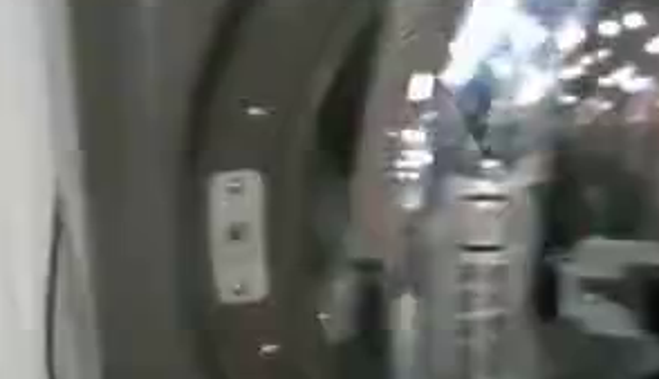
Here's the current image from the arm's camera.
(1) distance camera the spot at pixel 155,225
A rough figure will do.
Solution: 476 millimetres
(2) How far is the spot at pixel 207,142 from where the picture was taken? A rough figure will do.
Solution: 479 millimetres
(3) Find the depth of the spot at pixel 72,99. A rough figure will do.
Solution: 476 millimetres
(4) what is distance of the spot at pixel 209,79 to the camera
A rough figure will do.
Solution: 476 millimetres
(5) Please report the distance between the lens and the spot at pixel 146,321. A rough figure will do.
Solution: 477 millimetres
(6) Please report the distance between the lens and the spot at pixel 344,3. A rough figure will do.
Solution: 501 millimetres
